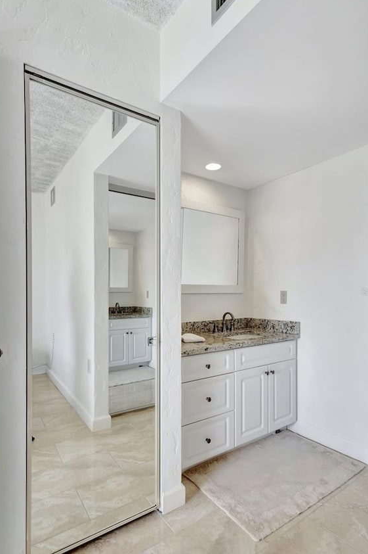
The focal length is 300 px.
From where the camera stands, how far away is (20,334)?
1281mm

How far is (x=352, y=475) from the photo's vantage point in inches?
77.4

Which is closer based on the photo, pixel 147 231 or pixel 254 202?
pixel 147 231

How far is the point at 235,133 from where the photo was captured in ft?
6.87

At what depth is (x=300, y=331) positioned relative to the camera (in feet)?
8.66

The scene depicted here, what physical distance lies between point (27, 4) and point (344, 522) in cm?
290

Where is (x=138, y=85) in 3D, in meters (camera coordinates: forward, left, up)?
(1.67, 0.24, 1.02)

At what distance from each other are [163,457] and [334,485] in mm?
1154

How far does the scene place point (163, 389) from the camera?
1683 mm

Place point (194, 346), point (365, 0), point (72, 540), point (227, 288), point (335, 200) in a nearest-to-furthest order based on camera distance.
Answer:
point (365, 0) → point (72, 540) → point (194, 346) → point (335, 200) → point (227, 288)

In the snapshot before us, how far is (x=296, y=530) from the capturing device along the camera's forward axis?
59.5 inches

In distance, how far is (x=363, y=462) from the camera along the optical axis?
211cm

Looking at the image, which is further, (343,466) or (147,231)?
(343,466)

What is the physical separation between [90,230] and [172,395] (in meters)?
1.02

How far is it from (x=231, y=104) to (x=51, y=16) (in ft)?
3.09

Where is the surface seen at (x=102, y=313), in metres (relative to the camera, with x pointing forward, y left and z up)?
(1.57, 0.42, -0.19)

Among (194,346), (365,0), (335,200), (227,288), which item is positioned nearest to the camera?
(365,0)

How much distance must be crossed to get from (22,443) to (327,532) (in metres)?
1.57

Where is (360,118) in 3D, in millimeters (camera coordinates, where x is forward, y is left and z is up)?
(1907, -1097, 979)

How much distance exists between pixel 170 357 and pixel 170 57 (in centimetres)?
161

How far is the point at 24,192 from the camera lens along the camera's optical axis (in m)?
1.32

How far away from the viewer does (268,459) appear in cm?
217
